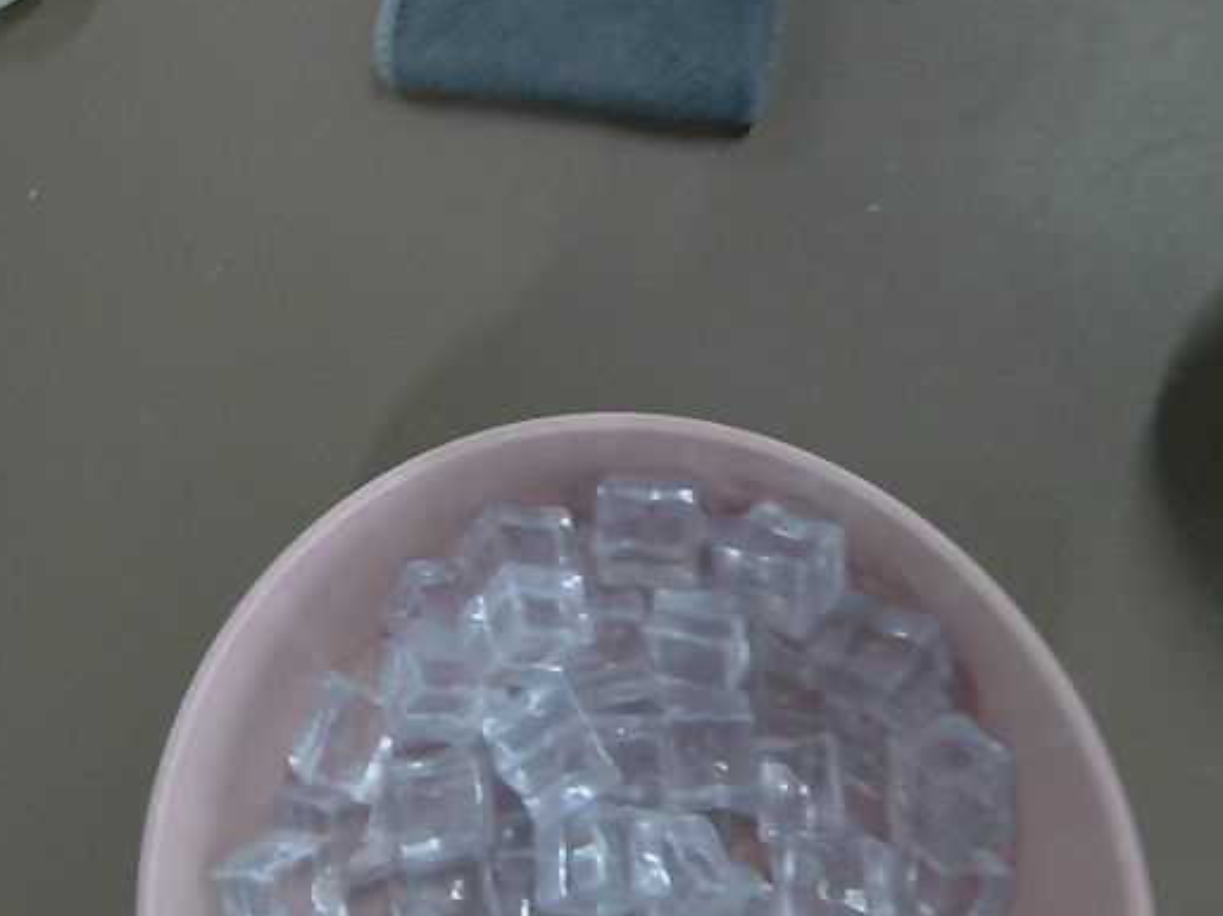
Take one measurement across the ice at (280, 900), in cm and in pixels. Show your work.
Physical size ≈ 2.8 cm
Opposite edges: (225, 911), (344, 889)
Size in the image = √((344 - 225)² + (911 - 889)²) = 121 px
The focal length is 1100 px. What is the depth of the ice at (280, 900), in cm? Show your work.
Depth = focal length × physical size / size in the image = 1100 × 2.8 / 121 = 25.5 cm
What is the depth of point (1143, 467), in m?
0.303
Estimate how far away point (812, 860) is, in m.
0.250
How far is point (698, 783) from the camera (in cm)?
25.8
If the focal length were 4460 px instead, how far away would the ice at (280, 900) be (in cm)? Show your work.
Depth = focal length × physical size / size in the image = 4460 × 2.8 / 121 = 103.2 cm
